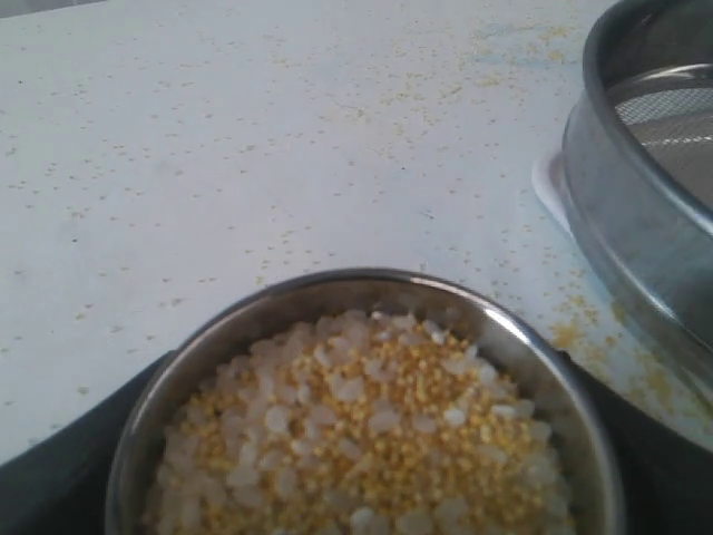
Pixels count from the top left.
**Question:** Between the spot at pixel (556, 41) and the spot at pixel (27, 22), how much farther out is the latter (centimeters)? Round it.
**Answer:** 6

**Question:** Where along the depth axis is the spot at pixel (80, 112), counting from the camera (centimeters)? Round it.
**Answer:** 30

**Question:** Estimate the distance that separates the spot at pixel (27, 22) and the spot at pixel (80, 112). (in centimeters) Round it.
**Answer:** 16

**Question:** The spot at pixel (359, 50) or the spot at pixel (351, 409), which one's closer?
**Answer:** spot at pixel (351, 409)

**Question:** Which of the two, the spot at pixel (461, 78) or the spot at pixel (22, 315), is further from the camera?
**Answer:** spot at pixel (461, 78)

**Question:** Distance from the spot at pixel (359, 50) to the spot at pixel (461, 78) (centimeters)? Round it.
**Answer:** 7

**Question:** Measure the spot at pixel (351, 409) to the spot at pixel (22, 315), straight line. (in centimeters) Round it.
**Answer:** 16

